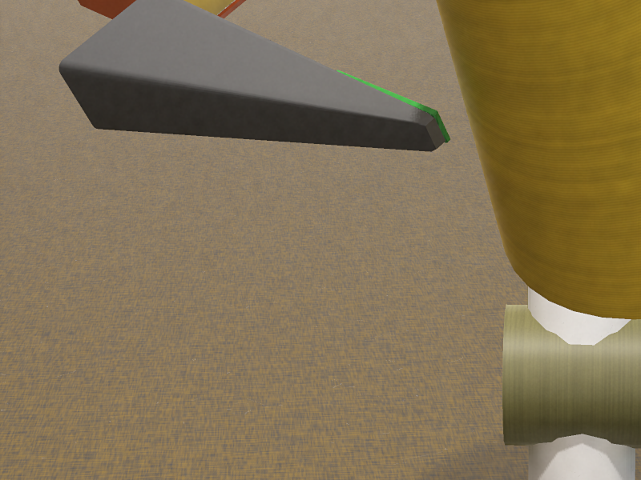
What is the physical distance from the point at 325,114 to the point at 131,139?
2127 millimetres

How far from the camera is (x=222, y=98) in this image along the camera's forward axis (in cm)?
38.1

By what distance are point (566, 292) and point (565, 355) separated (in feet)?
1.756

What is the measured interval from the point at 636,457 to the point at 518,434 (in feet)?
0.901

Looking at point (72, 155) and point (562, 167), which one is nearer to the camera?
point (562, 167)

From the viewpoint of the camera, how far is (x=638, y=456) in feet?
3.809

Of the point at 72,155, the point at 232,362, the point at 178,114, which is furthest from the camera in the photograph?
the point at 72,155

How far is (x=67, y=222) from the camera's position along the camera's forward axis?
6.351 feet

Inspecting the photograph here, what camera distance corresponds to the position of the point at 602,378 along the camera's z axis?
2.916 feet

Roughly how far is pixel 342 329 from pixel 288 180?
68.0cm

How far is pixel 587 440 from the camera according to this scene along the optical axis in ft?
2.965

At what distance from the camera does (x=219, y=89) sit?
0.381 metres

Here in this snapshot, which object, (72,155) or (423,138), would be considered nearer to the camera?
(423,138)

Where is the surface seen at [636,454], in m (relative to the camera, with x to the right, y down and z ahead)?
(0.203, 0.138, 1.164)

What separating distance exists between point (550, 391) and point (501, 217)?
1.741 feet

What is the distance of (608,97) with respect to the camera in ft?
1.079

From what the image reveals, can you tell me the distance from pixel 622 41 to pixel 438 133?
0.045 metres

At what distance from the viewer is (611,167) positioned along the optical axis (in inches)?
13.29

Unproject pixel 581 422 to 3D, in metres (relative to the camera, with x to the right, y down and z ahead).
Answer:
(0.129, 0.091, 0.896)

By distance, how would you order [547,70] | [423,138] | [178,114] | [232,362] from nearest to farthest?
[547,70], [423,138], [178,114], [232,362]

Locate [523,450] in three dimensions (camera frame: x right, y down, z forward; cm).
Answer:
(13.2, 13.7, 117.7)

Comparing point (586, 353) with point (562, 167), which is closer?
point (562, 167)

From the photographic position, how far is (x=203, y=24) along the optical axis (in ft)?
1.312
